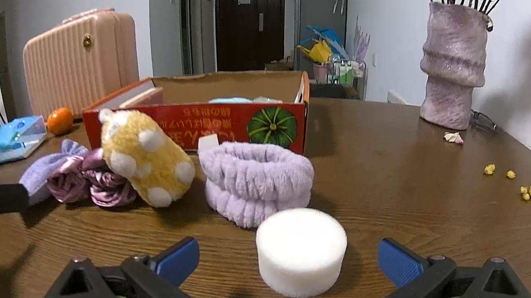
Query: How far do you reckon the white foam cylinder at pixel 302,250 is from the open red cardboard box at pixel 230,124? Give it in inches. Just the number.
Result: 8.0
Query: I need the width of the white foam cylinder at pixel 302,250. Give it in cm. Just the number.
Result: 5.7
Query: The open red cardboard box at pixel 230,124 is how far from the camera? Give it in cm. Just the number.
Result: 31.9
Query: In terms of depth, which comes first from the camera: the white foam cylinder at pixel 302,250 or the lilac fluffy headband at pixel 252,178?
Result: white foam cylinder
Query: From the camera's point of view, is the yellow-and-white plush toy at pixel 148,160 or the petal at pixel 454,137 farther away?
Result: petal
